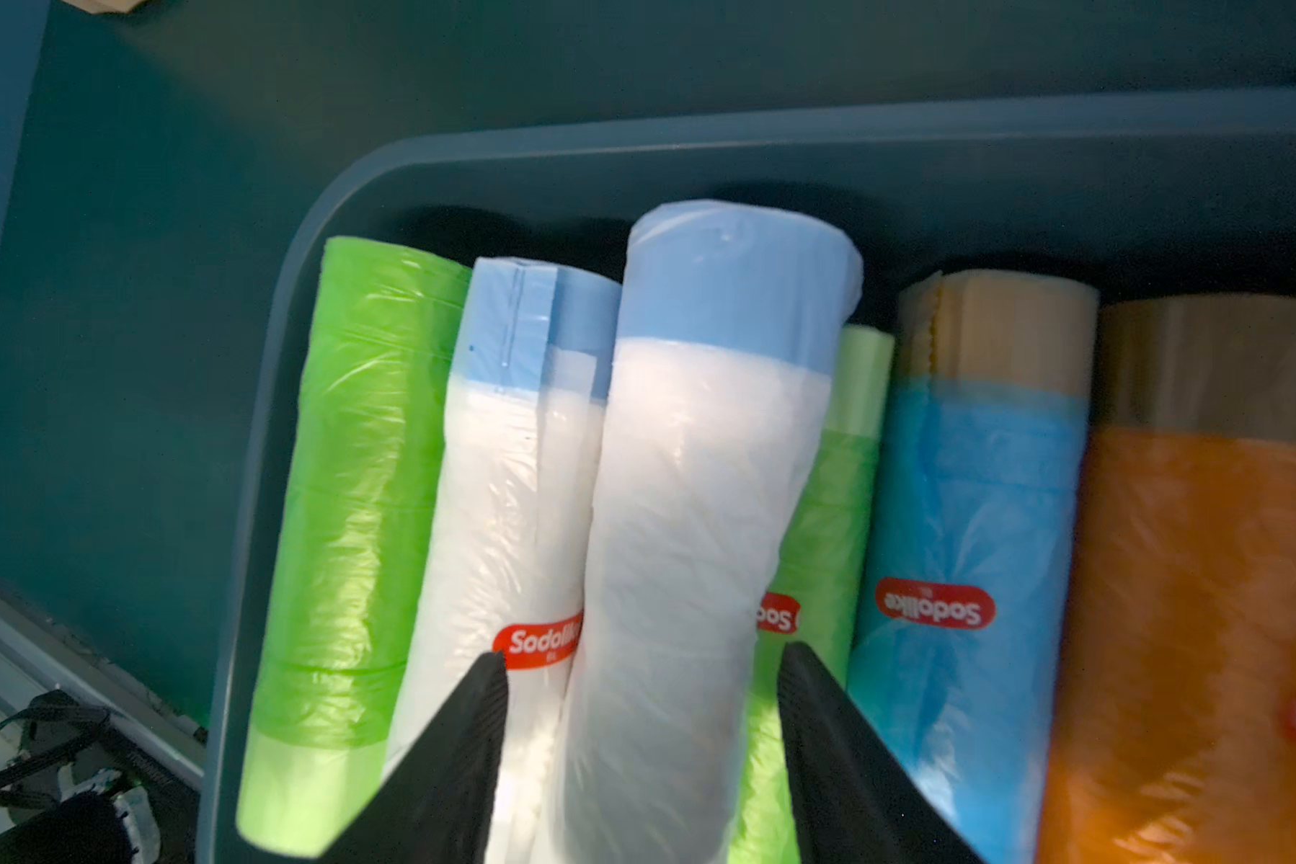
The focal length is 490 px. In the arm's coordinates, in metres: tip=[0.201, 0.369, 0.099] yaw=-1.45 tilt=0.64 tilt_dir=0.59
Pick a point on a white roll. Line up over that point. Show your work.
White roll: at (533, 355)
Where the gripper would land: (651, 684)
Gap right in the image ≈ -0.028 m
Gap up in the image ≈ 0.065 m
Image right, in the arm's axes = (cos(yaw), sin(yaw)) = (cos(-1.45), sin(-1.45)) = (0.121, -0.993)
Image up, in the arm's axes = (-sin(yaw), cos(yaw)) = (0.993, 0.121)
Move = gap right × image right + gap up × image up = -0.028 × (0.121, -0.993) + 0.065 × (0.993, 0.121) = (0.061, 0.036) m
New position = tip + move = (0.201, 0.369) + (0.061, 0.036) = (0.262, 0.405) m
Distance to move = √(0.061² + 0.036²) = 0.071 m
Lined up already (within 0.02 m)? 0.071 ≥ 0.02, so no
